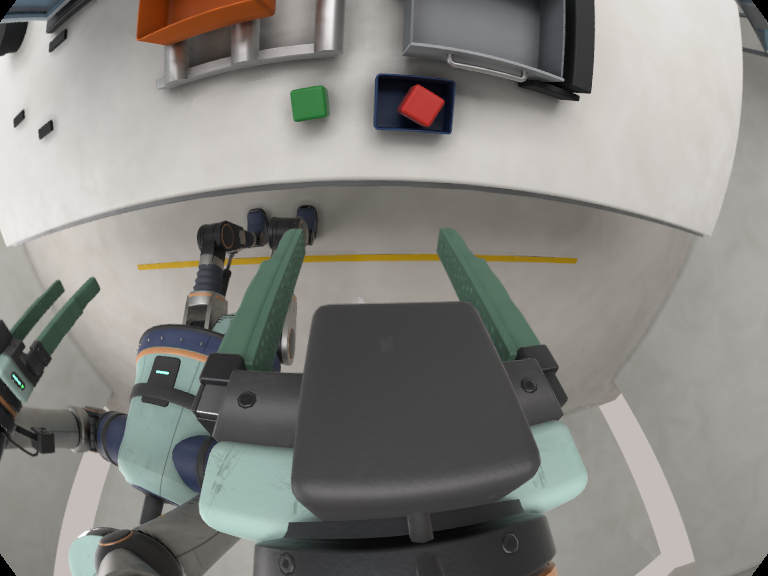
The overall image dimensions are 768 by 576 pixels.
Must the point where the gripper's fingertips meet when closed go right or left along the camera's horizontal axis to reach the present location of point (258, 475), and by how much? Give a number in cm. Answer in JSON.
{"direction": "left", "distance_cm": 1.6}

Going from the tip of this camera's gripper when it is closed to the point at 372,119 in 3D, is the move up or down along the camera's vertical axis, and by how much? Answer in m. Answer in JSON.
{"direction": "up", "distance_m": 0.246}

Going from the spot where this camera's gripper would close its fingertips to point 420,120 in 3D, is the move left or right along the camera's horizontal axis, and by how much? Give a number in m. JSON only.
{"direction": "right", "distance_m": 0.061}

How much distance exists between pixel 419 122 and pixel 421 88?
5.4cm

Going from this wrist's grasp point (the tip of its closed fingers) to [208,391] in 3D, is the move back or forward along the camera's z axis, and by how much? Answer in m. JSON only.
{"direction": "back", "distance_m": 0.102}

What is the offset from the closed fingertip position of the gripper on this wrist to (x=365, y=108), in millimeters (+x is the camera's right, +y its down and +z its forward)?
(-23, -261, 225)

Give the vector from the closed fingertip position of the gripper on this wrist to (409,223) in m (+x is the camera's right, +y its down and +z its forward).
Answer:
(0.134, -0.291, 1.203)

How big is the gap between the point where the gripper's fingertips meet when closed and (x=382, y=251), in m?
1.29

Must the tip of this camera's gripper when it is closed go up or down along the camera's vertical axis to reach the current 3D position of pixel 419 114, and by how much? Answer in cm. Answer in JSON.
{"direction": "up", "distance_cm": 22.5}

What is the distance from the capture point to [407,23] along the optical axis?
0.27m

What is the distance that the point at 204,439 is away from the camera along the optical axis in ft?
1.17

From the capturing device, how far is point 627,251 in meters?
1.56

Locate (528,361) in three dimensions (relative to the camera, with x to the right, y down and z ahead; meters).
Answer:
(0.039, 0.020, 0.067)

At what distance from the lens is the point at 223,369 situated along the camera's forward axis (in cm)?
7.0

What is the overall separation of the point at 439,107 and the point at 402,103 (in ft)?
0.18

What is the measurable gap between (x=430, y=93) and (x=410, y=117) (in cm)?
4.8

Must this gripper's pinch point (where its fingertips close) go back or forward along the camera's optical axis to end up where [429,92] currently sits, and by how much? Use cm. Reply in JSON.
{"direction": "forward", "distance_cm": 17.0}

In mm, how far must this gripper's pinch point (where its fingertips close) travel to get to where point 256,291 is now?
81

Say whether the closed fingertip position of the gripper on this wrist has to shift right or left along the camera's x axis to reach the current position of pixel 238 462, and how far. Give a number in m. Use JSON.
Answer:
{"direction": "left", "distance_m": 0.021}

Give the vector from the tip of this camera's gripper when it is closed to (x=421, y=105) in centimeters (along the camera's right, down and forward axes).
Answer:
(6.2, -23.6, 18.1)
